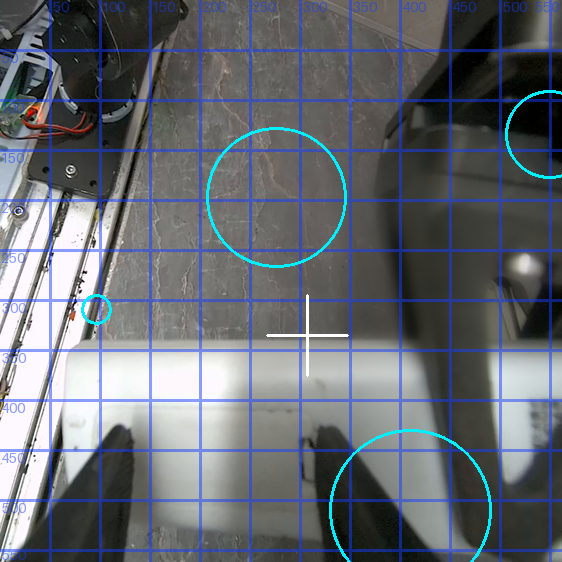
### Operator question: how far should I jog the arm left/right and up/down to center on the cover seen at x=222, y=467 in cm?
0.0 cm right / 1.0 cm down

